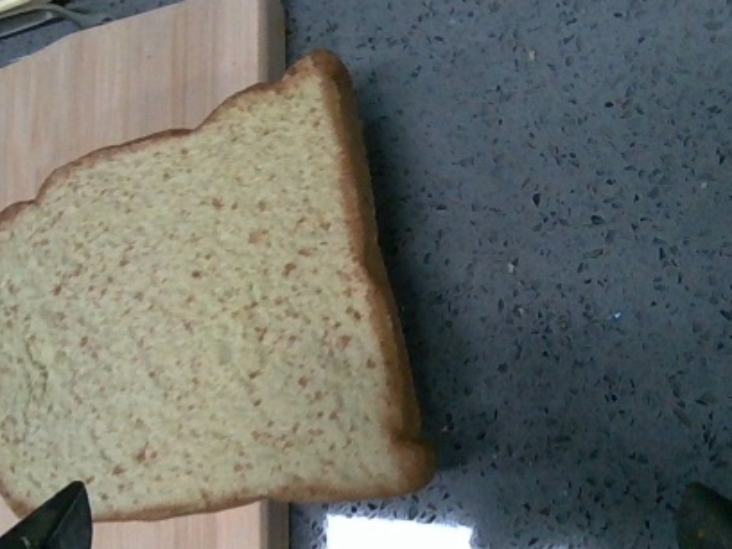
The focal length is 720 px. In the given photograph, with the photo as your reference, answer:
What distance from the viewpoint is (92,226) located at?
21.1 cm

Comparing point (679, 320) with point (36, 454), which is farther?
point (36, 454)

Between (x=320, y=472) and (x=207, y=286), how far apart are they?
59 millimetres

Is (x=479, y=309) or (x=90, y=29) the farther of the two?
(x=90, y=29)

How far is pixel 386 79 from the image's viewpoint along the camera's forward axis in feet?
0.709

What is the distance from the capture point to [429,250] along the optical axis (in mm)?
202

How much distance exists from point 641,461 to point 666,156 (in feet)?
0.245

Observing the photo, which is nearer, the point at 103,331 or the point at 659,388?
the point at 659,388

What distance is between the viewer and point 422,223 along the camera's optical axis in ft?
0.670

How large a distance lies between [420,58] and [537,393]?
0.330 ft

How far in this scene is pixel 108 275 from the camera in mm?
206

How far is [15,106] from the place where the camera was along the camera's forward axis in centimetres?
25.1

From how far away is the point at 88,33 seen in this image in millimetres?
242

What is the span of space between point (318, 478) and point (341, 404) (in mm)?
19

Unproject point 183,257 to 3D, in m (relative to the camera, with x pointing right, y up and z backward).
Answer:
(-0.051, 0.005, -0.197)

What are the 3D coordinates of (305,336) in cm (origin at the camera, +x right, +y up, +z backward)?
(-1.5, -1.6, -17.8)

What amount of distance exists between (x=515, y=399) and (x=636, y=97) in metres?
0.082

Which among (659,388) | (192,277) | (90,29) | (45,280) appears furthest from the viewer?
(90,29)

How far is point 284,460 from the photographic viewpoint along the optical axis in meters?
0.175

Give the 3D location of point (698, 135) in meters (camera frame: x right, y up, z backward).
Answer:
(0.080, 0.033, -0.182)

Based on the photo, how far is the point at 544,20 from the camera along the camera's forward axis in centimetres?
20.2

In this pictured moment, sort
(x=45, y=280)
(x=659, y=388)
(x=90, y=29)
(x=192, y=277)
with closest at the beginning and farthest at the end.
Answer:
(x=659, y=388)
(x=192, y=277)
(x=45, y=280)
(x=90, y=29)

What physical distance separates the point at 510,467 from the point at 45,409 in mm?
136
